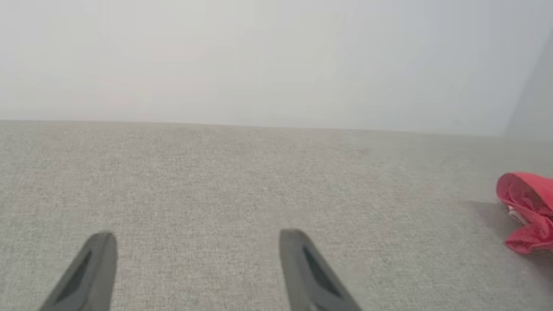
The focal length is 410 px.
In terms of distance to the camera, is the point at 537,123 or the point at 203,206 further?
the point at 537,123

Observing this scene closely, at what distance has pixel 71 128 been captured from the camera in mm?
402

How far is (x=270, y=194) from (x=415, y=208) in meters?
0.118

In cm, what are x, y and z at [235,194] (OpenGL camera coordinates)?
(-3.4, -3.1, -32.7)

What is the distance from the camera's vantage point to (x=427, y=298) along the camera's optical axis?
266mm

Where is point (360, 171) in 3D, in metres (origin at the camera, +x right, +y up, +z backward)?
(0.076, -0.015, -0.395)

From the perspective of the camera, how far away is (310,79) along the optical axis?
2.198ft

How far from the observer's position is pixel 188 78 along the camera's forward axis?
2.018 ft

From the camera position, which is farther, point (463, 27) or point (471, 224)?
point (463, 27)

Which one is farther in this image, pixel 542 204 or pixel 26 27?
pixel 26 27

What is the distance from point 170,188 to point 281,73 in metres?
0.378

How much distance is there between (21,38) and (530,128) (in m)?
0.854

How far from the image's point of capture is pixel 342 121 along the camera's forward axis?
2.363ft

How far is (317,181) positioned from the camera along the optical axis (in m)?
0.364

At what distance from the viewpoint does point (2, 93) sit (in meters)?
0.545

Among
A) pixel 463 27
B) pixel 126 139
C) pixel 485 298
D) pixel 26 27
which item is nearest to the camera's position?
pixel 485 298

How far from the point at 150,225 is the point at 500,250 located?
0.256 m

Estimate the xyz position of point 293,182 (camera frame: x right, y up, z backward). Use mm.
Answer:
(14, -23, -358)

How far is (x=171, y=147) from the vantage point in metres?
0.387

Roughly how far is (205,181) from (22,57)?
39.8cm

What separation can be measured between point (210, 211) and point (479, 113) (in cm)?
64.8

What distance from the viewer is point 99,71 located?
0.573m

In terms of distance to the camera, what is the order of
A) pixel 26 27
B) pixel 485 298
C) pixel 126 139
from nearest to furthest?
1. pixel 485 298
2. pixel 126 139
3. pixel 26 27
